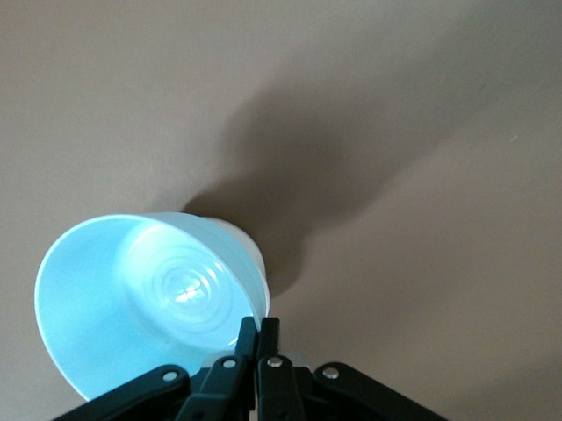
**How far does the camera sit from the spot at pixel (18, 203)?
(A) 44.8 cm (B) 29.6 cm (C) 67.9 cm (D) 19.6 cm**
(B)

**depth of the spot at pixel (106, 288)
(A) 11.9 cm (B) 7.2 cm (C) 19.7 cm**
(C)

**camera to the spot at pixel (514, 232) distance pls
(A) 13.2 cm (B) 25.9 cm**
(B)

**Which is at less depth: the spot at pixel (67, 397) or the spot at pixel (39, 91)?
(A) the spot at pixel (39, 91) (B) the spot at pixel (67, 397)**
(A)

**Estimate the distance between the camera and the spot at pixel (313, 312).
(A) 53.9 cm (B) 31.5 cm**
(B)

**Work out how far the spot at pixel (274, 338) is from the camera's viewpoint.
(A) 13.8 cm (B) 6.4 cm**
(A)

